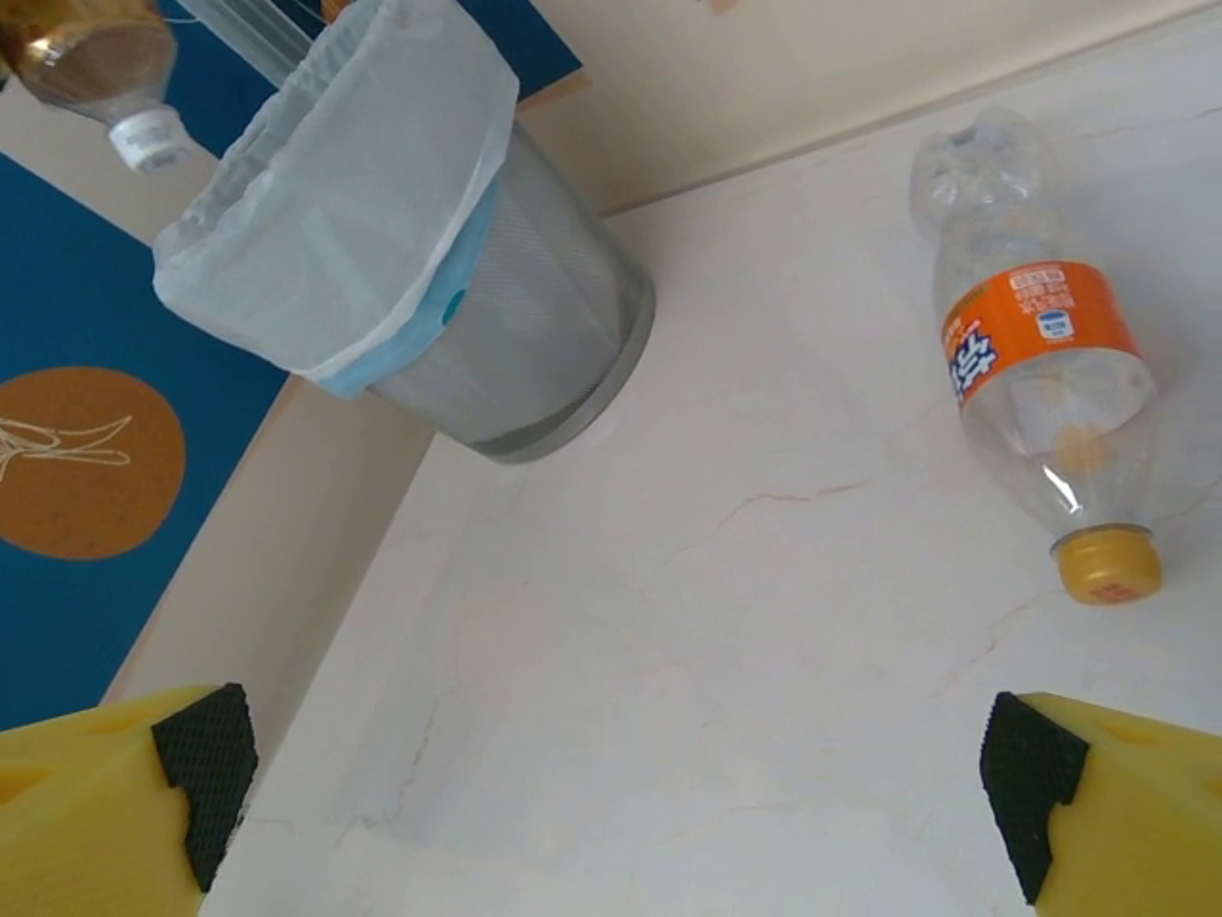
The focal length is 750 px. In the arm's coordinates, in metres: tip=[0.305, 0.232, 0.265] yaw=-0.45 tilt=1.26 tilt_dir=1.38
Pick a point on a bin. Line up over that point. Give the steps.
Bin: at (516, 325)
Going straight down, the gripper lands: below the picture
Error right in the picture ≈ -0.202 m
Error up in the picture ≈ 0.362 m
Picture right, in the arm's axes = (cos(yaw), sin(yaw)) = (cos(-0.45), sin(-0.45)) = (0.900, -0.435)
Picture up, in the arm's axes = (-sin(yaw), cos(yaw)) = (0.435, 0.900)
Move = error right · picture right + error up · picture up = -0.202 · (0.900, -0.435) + 0.362 · (0.435, 0.900) = (-0.024, 0.414) m
Target = tip + move = (0.305, 0.232) + (-0.024, 0.414) = (0.281, 0.646) m
Length of the move = √((-0.024)² + 0.414²) = 0.415 m
Lined up already (within 0.02 m)? 0.415 ≥ 0.02, so no
